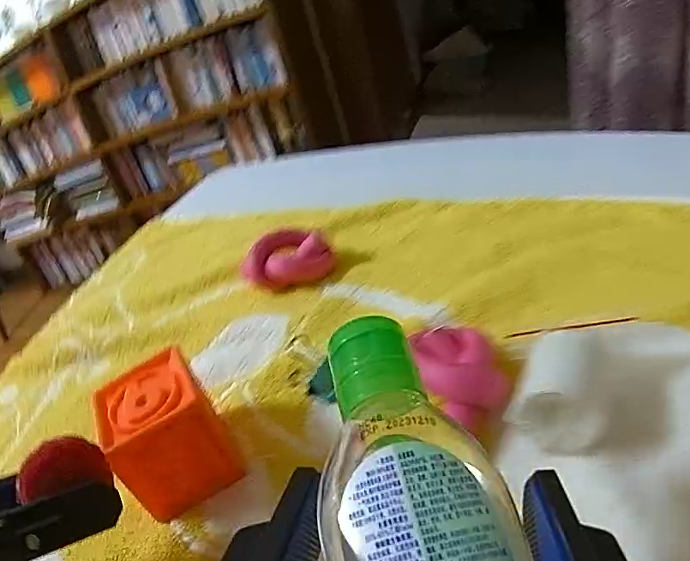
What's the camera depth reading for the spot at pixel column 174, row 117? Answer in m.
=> Approximately 1.61 metres.
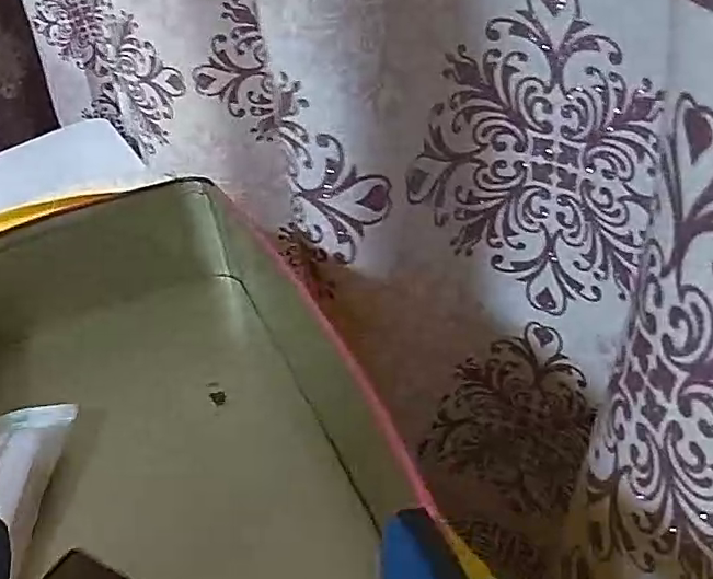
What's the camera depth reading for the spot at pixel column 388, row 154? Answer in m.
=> Approximately 0.24 metres.
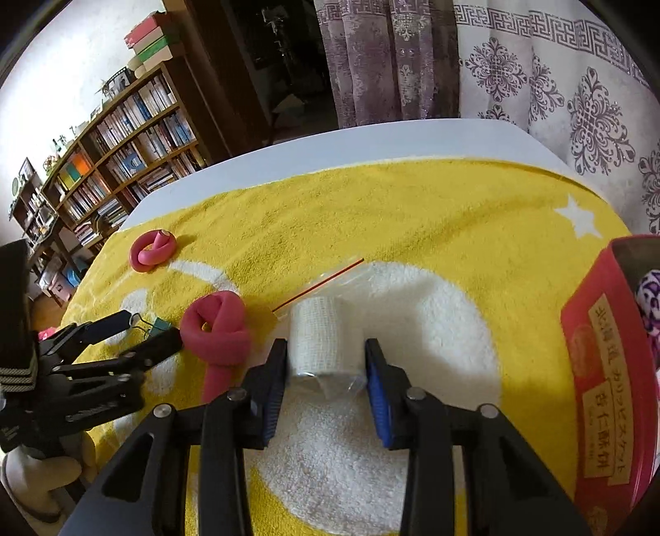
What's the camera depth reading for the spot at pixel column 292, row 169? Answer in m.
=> Approximately 0.29 metres.
